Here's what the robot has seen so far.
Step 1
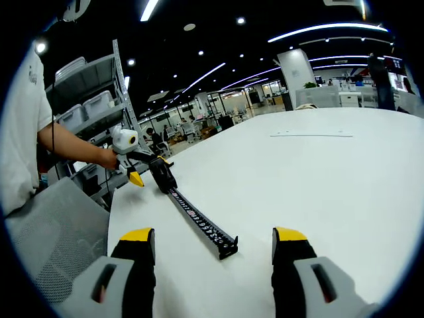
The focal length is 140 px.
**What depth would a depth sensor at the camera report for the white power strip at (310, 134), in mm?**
The white power strip at (310, 134) appears at a camera distance of 356 mm.

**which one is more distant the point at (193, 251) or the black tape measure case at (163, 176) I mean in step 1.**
As for the point at (193, 251) and the black tape measure case at (163, 176), the farther away is the black tape measure case at (163, 176).

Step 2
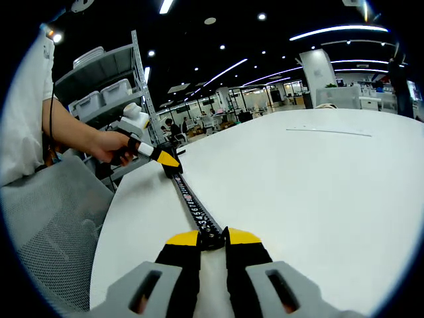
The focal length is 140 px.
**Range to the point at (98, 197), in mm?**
The camera sees the point at (98, 197) at a depth of 283 mm.

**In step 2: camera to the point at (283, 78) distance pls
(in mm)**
The point at (283, 78) has a depth from the camera of 4684 mm.

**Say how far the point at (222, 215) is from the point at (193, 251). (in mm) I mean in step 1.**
Going straight from the point at (222, 215) to the point at (193, 251) covers 70 mm.

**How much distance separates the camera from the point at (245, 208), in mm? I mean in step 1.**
The point at (245, 208) sits 196 mm from the camera.

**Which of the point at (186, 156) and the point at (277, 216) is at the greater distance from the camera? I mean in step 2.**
Of the point at (186, 156) and the point at (277, 216), the more distant from the viewpoint is the point at (186, 156).

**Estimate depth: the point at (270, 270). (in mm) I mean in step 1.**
The point at (270, 270) is at a depth of 97 mm.

